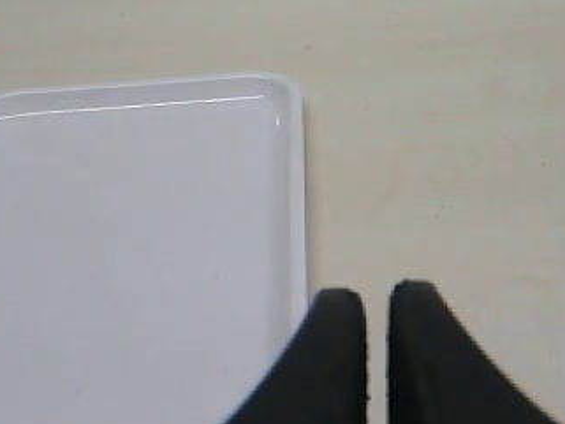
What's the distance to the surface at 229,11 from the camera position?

About 63.4 cm

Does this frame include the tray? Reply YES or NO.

YES

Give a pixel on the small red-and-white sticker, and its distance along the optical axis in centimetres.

No small red-and-white sticker in this image

